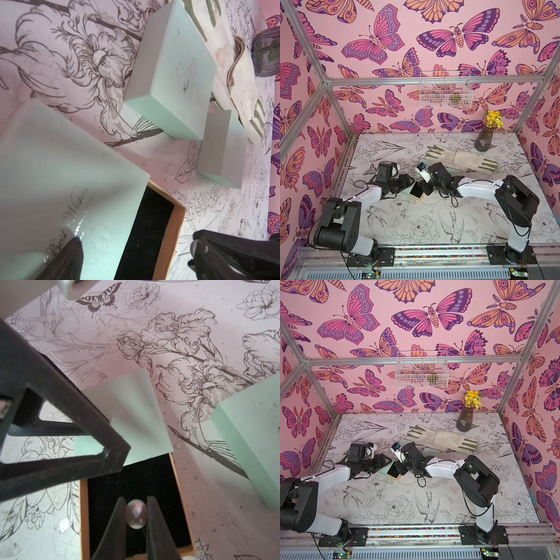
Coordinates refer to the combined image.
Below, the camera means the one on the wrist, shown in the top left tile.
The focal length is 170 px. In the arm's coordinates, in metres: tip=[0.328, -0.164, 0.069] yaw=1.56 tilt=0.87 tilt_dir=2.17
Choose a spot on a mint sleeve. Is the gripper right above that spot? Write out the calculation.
Mint sleeve: pixel (29, 191)
Spot straight below the gripper: (114, 233)
Gap right in the image ~ -0.046 m
Gap up in the image ~ 0.034 m
Image right, in the arm's axes = (cos(yaw), sin(yaw)) = (cos(1.56), sin(1.56)) = (0.011, 1.000)
Image up, in the arm's axes = (-sin(yaw), cos(yaw)) = (-1.000, 0.011)
Move = gap right * image right + gap up * image up = -0.046 * (0.011, 1.000) + 0.034 * (-1.000, 0.011) = (-0.035, -0.046) m
Goal = tip + move = (0.328, -0.164) + (-0.035, -0.046) = (0.293, -0.210) m
Length of the move = sqrt((-0.035)**2 + (-0.046)**2) = 0.058 m
Lined up (within 0.02 m)? 0.058 >= 0.02, so no
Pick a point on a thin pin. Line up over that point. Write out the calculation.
Thin pin: pixel (184, 253)
Spot straight below the gripper: (114, 233)
Gap right in the image ~ 0.146 m
Gap up in the image ~ -0.086 m
Image right, in the arm's axes = (cos(yaw), sin(yaw)) = (cos(1.56), sin(1.56)) = (0.011, 1.000)
Image up, in the arm's axes = (-sin(yaw), cos(yaw)) = (-1.000, 0.011)
Move = gap right * image right + gap up * image up = 0.146 * (0.011, 1.000) + (-0.086) * (-1.000, 0.011) = (0.088, 0.145) m
Goal = tip + move = (0.328, -0.164) + (0.088, 0.145) = (0.416, -0.019) m
Length of the move = sqrt(0.088**2 + 0.145**2) = 0.170 m
Lined up to begin with (within 0.02 m)? 0.170 >= 0.02, so no
